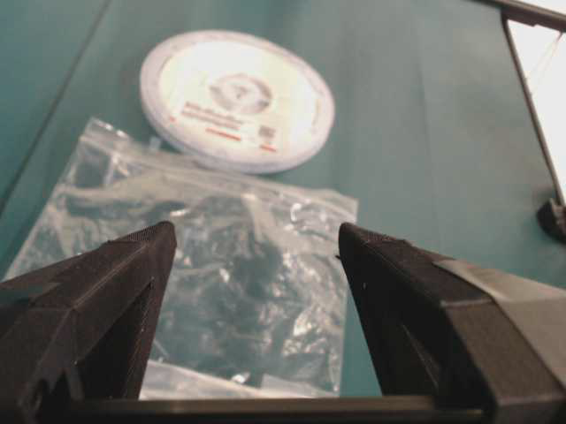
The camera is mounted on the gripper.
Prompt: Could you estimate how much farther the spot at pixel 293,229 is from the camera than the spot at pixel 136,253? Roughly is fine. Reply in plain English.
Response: Compared with the spot at pixel 136,253, the spot at pixel 293,229 is farther from the lens by 12 in.

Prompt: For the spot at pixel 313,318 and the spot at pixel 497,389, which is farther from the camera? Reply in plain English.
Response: Between the spot at pixel 313,318 and the spot at pixel 497,389, the more distant from the lens is the spot at pixel 313,318.

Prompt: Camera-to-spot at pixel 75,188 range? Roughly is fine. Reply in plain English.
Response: The spot at pixel 75,188 is at a depth of 16 in.

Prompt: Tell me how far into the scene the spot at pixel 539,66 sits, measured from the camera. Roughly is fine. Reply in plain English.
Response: The camera sees the spot at pixel 539,66 at a depth of 26 in.

